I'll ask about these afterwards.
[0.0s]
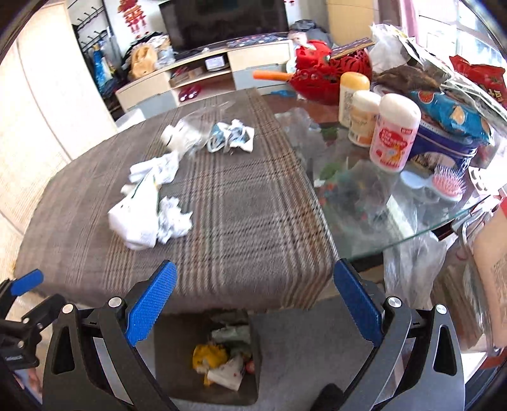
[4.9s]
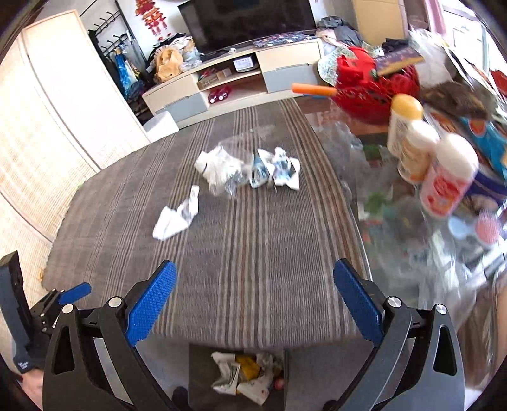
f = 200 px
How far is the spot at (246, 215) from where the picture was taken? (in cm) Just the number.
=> 27.0
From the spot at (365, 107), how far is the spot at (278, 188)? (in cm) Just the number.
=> 21.5
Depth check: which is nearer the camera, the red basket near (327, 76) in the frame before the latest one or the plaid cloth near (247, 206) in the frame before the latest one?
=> plaid cloth
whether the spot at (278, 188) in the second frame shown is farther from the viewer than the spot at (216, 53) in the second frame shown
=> No
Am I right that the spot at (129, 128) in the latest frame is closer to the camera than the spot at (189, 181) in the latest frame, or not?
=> No
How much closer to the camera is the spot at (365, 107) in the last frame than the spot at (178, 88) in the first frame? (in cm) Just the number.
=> 109.0
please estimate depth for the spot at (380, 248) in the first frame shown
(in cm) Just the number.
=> 17.4
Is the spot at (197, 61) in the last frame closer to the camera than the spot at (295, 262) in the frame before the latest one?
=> No
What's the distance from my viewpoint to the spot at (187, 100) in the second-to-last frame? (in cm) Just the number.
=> 140.6
